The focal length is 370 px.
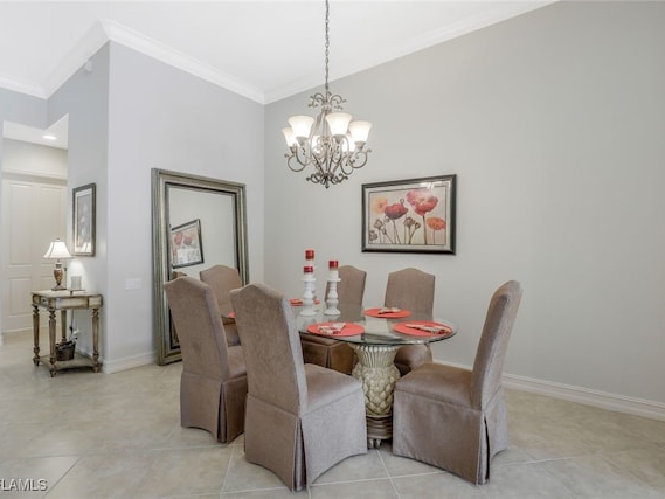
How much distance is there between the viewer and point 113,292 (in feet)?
12.2

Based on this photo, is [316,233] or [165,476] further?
[316,233]

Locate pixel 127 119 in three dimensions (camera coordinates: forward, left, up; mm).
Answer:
(3805, 2085, 1323)

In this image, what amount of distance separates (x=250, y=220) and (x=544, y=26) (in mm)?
3862

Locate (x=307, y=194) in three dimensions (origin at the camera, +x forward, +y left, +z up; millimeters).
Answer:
(4777, 316, 710)

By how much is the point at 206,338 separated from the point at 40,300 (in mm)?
2736

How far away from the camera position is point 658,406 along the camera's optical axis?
2651 mm

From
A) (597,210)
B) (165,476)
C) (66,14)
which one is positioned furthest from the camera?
(66,14)

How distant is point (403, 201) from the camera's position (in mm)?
3884

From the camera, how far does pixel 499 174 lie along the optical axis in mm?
3338

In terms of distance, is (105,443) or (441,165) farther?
(441,165)

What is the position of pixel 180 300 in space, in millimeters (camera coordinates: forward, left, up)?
(2378, 971, -330)

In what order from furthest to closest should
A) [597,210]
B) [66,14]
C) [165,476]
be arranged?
[66,14]
[597,210]
[165,476]

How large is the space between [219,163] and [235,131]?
0.52 m

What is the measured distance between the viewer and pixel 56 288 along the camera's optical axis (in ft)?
13.4

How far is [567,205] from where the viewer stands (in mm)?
2999

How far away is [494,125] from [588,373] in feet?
7.41

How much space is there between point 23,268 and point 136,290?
9.60 ft

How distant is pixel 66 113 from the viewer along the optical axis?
4.48m

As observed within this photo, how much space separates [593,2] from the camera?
114 inches

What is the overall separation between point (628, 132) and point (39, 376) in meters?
5.54

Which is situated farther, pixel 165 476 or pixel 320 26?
pixel 320 26

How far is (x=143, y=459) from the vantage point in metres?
2.18
